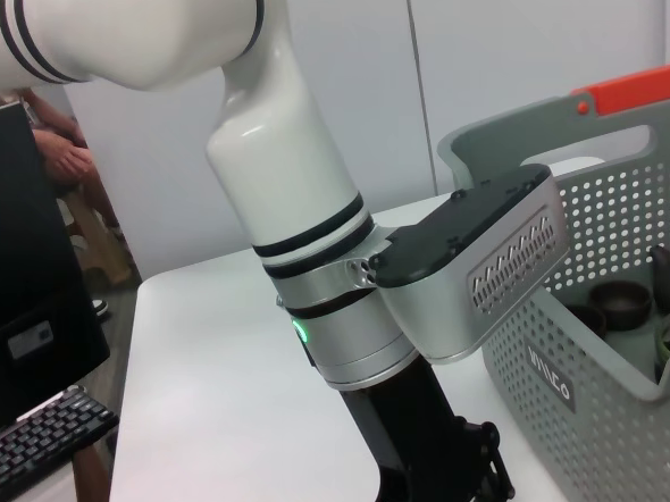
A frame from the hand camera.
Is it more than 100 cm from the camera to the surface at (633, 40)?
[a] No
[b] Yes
a
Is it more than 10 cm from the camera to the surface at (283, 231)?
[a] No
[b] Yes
b
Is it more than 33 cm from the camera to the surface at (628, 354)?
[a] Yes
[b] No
a
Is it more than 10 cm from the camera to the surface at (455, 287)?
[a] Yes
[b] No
a
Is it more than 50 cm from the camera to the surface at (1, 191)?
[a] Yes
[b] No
a
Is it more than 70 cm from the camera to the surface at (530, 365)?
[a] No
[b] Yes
a
